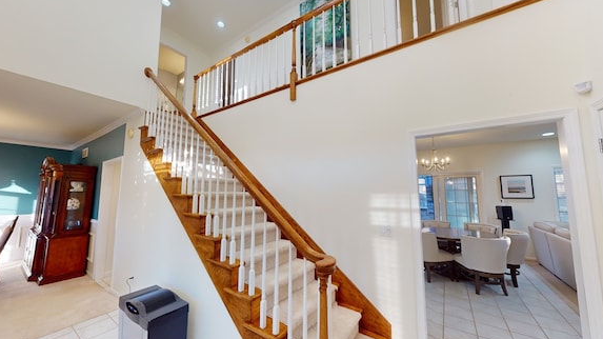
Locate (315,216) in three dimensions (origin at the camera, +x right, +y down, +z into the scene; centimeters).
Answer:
(16, 54, 261)

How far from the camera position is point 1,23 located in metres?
2.18

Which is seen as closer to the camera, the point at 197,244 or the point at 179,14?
the point at 197,244

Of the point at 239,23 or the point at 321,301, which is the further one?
the point at 239,23

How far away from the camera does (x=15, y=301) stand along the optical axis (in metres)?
2.97

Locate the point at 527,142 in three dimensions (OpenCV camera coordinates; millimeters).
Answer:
(5398, -637, 5487)

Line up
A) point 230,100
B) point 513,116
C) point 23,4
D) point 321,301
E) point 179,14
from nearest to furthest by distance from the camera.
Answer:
1. point 321,301
2. point 513,116
3. point 23,4
4. point 230,100
5. point 179,14

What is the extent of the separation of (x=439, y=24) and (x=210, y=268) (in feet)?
17.5

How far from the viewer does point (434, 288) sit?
3.57 m

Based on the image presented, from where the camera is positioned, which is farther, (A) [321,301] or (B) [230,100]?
(B) [230,100]

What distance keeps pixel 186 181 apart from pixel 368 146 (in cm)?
193

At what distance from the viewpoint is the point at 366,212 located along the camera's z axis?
89.2 inches

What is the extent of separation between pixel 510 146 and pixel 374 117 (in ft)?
18.1

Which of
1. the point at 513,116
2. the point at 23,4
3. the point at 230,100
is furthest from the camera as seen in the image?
the point at 230,100

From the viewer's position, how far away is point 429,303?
123 inches

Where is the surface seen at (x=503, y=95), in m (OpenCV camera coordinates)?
(1.57, -0.58, 1.79)

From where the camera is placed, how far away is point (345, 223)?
2.39 meters

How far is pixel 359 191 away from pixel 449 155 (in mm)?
5354

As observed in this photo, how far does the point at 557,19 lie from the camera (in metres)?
1.66

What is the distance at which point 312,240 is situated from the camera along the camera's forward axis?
2.60 meters

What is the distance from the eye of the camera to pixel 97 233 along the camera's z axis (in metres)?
3.86

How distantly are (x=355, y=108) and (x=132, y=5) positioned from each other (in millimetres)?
3397

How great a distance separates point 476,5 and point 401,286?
127 inches
